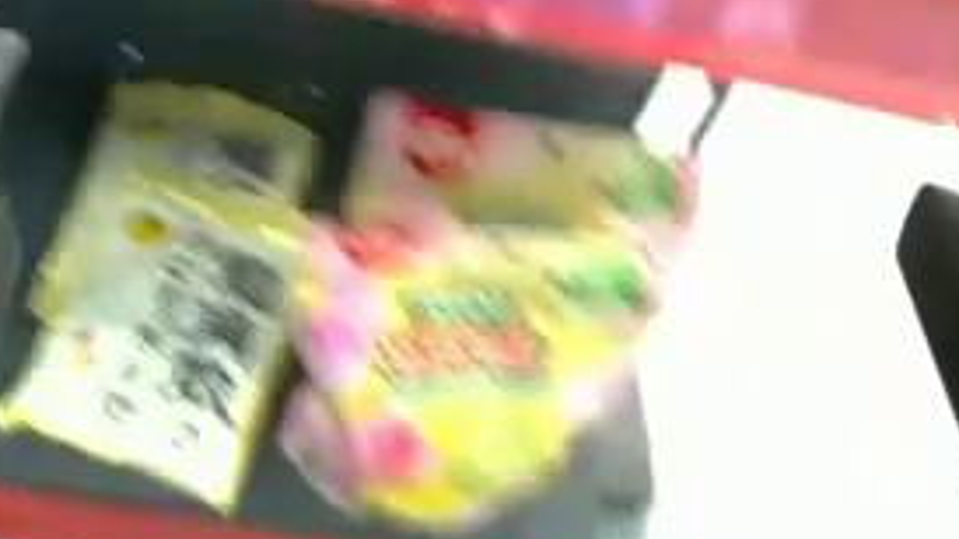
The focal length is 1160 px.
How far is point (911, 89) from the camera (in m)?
0.306
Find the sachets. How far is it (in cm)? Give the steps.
Position in the image: (152, 302)
Edges: (46, 279), (279, 367)
Size in pixels = √((279 − 46)² + (367 − 279)²) = 249 px
Physical size ≈ 14.2 cm
Distance = focal length × physical size / size in pixels = 1160 × 14.2 / 249 = 66.2 cm
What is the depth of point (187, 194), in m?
0.696
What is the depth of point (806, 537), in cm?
126.1
